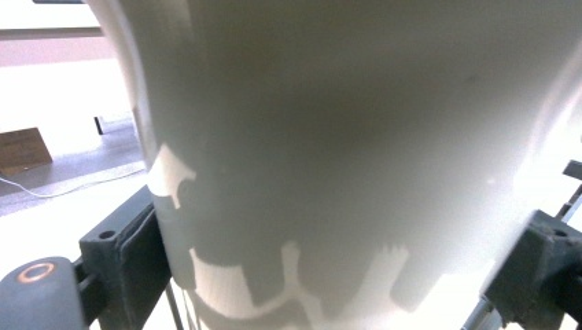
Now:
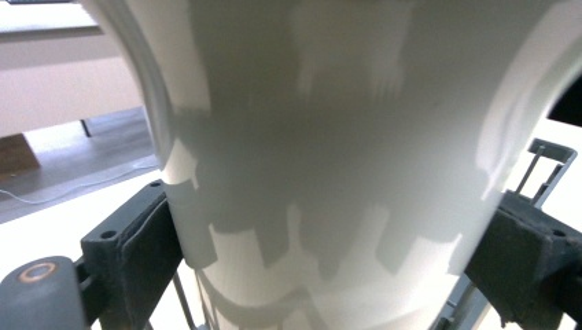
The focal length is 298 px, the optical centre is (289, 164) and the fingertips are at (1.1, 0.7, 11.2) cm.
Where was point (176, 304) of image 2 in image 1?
[167, 313]
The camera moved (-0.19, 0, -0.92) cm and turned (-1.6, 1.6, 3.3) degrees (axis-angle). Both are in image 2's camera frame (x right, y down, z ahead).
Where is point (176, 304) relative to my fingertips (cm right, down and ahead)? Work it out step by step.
Match in image 1: (167, 313)
Lens distortion: small
With the camera's turn undone = (167, 313) rotated by (1.6, -1.6, -3.3) degrees = (168, 311)
Disparity in x = 168 − 176 = -8 px, too small to triangulate
Depth by eye ≈ 20.5 cm
Right of the camera = (x − centre x) × depth / focal length = (176 − 289) × 20.5 / 298 = -7.8 cm
Down from the camera = (y − centre y) × depth / focal length = (304 − 164) × 20.5 / 298 = 9.6 cm
Offset = (right, down, depth) − fingertips = (-7.8, 9.6, 20.5) − (1.1, 0.7, 11.2) = (-8.9, 8.9, 9.3) cm
Is that point where the fingertips would close? no
